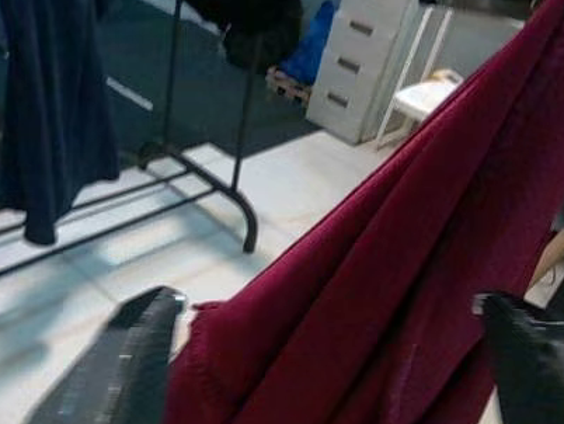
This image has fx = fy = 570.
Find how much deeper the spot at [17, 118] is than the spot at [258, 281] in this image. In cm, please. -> 82.6 centimetres
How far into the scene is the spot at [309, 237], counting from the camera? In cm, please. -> 12.0 centimetres
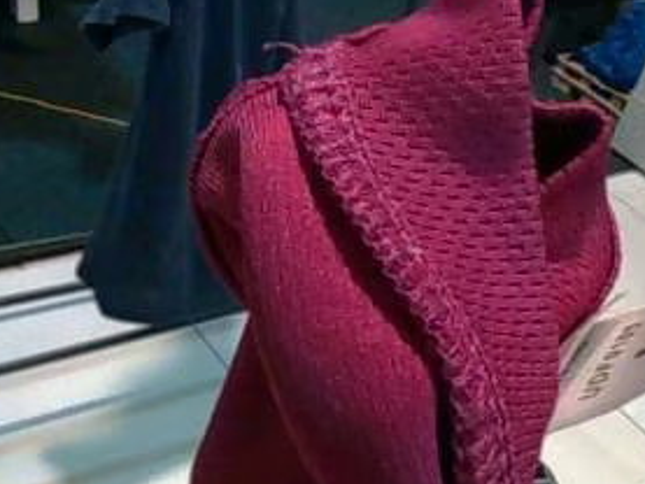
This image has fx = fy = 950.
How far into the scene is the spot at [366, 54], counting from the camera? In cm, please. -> 9.4 centimetres
